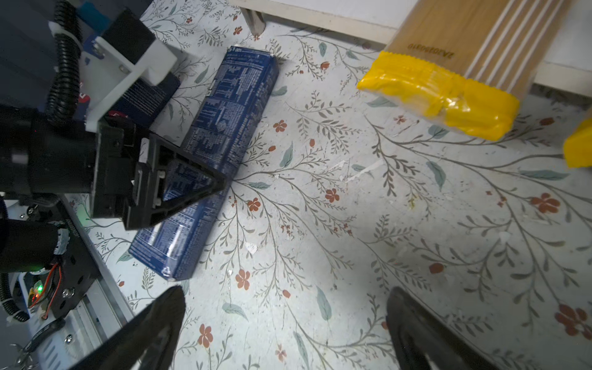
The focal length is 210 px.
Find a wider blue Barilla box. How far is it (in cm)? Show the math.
Position in the image: (167, 245)
Edges: (155, 271), (265, 51)
Span in the image = √((265 − 155)² + (271 − 51)²) = 246 px
Real span ≈ 27.0 cm
Depth = focal length × real span / span in the image = 210 × 27.0 / 246 = 23.0 cm
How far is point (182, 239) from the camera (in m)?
0.218
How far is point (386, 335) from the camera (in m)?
0.167
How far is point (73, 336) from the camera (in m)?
0.254
